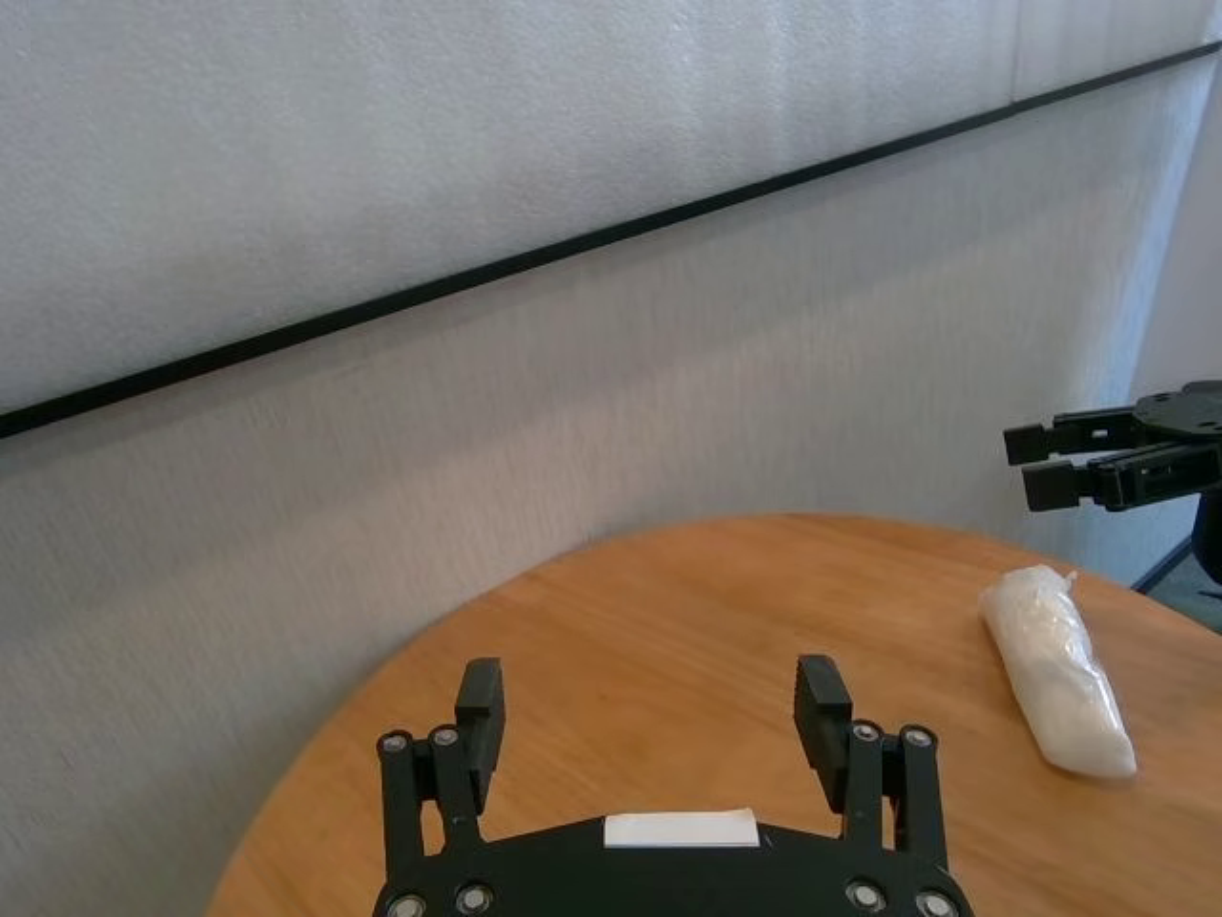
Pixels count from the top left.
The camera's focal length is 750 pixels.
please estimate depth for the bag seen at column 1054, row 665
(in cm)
about 39.2 cm
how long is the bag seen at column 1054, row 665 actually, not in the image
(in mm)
about 124 mm
